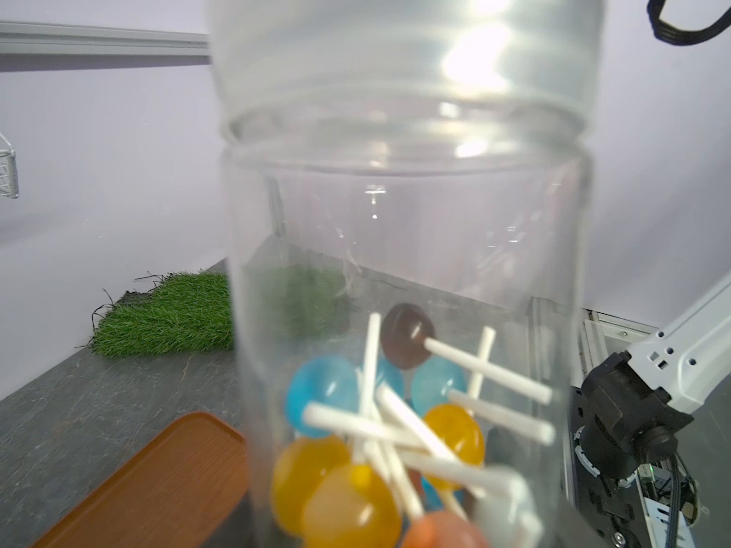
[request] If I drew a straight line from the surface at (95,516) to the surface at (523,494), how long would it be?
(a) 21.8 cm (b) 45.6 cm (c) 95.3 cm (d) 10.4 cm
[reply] b
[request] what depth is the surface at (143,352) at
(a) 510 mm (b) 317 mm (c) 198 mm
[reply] a
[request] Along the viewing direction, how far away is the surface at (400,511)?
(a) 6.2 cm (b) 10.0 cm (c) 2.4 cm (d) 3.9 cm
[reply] a
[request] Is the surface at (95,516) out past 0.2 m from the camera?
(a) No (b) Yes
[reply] b
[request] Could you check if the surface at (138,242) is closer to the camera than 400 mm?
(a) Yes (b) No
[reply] b
